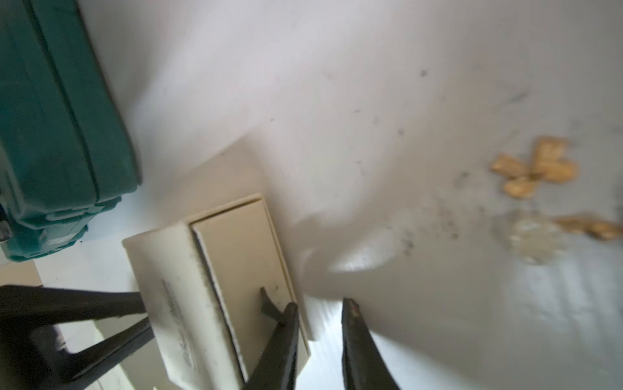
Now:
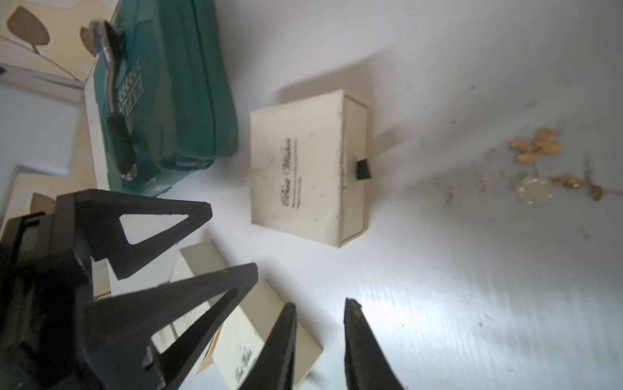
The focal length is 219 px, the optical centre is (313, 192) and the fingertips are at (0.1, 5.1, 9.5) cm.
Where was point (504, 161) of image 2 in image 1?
[484, 191]
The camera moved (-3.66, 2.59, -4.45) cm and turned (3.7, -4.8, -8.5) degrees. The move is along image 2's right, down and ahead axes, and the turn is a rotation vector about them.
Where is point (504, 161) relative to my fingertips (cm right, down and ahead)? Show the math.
Match in image 1: (484, 191)
Lens distortion: small
Without the rotation = (484, 191) rotated by (-3.7, 4.8, 8.5) degrees = (514, 234)
Parallax in y = 234 - 161 = 73 px
Pixels from centre = 234 - 192 = 42 px
Depth = (focal length * move down - pixels from centre * move ahead) / parallax = (219 * 2.59 - 42 * (-4.45)) / 73 = (567.21 - (-186.9)) / 73 = 754.11 / 73 = 10.3 cm
Right of the camera = (x - centre x) * depth / focal length = (504 - 313) * 10.3 / 219 = 9.0 cm
Down from the camera = (y - centre y) * depth / focal length = (161 - 192) * 10.3 / 219 = -1.5 cm
Offset = (right, down, depth) - fingertips = (9.0, -1.5, 10.3) - (0.1, 5.1, 9.5) = (8.9, -6.6, 0.8) cm
Would the fingertips close on that exact spot? no
